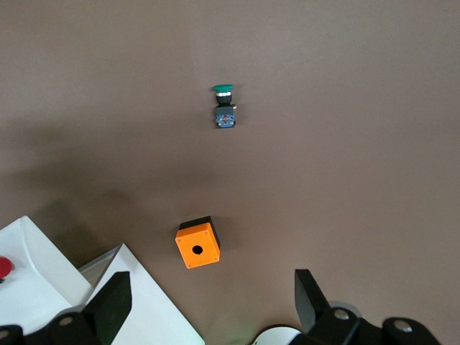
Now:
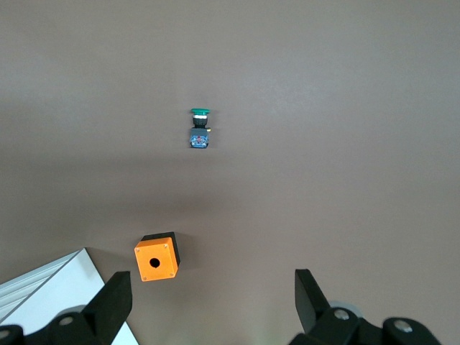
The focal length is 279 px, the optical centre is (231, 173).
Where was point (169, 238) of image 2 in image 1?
[208, 224]
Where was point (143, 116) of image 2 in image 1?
[162, 102]
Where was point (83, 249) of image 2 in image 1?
[122, 244]
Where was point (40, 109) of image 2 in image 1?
[54, 109]
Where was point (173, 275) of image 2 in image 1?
[217, 259]
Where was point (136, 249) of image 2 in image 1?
[177, 239]
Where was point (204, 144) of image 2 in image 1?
[232, 123]
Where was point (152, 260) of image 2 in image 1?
[194, 248]
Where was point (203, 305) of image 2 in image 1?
[248, 281]
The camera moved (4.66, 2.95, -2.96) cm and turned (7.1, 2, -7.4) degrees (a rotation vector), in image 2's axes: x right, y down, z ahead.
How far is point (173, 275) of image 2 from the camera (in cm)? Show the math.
Same point in image 1: (217, 259)
Lens distortion: small
Corrected for the turn = (217, 259) rotated by (-7.1, -2, 7.4) degrees = (192, 295)
Shift in y = 295 - 275 = 20 px
Pixels from centre = 295 - 173 = 122 px
Depth = (focal length * move down - pixels from centre * move ahead) / shift = (279 * 2.95 - 122 * (-2.96)) / 20 = (823.05 - (-361.12)) / 20 = 1184.17 / 20 = 59.2 cm
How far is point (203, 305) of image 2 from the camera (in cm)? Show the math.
Same point in image 1: (248, 281)
Lens distortion: small
Corrected for the turn = (248, 281) rotated by (-7.1, -2, 7.4) degrees = (222, 324)
Shift in x = 222 - 203 = 19 px
Pixels from centre = 222 - 231 = -9 px
Depth = (focal length * move right - pixels from centre * move ahead) / shift = (279 * 4.66 - (-9) * (-2.96)) / 19 = (1300.14 - 26.64) / 19 = 1273.5 / 19 = 67.0 cm
